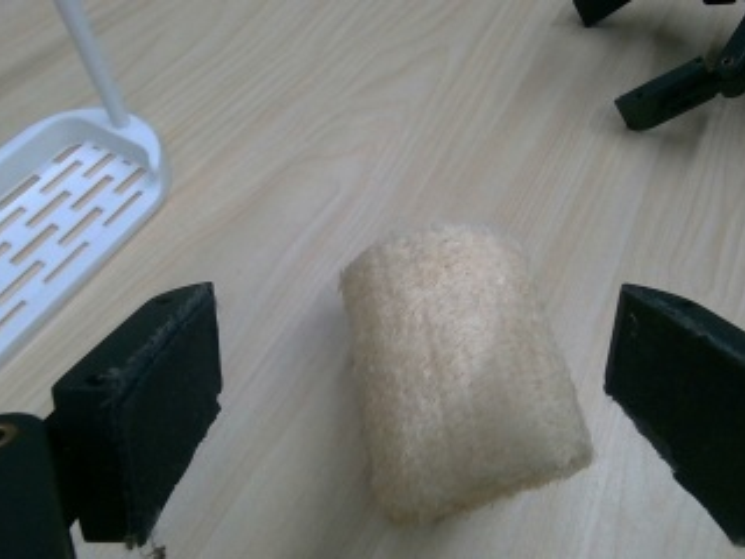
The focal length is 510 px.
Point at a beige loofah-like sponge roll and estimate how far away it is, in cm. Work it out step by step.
Location: (459, 369)
Edge pixels: (411, 230), (492, 500)
Size in pixels = sqrt((492 - 411)^2 + (500 - 230)^2) = 282 px
Actual size ≈ 7.4 cm
Depth = focal length * actual size / size in pixels = 510 * 7.4 / 282 = 13.4 cm
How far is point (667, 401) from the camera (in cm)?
8.1
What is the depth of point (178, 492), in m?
0.161
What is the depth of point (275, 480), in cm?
16.5
